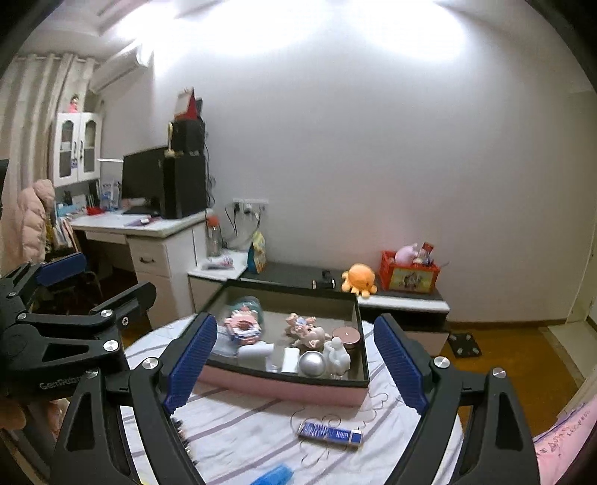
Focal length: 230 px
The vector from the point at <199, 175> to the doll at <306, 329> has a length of 1.236 m.
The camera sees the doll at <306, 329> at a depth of 0.369 m.
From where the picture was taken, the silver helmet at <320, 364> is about 0.268 m away.
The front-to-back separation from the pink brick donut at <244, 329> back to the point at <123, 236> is 0.689 m.
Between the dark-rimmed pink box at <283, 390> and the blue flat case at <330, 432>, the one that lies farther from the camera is the dark-rimmed pink box.
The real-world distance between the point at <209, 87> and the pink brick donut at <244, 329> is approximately 1.590 m.
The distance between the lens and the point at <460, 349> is 1.175 m.
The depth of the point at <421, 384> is 0.064 m.
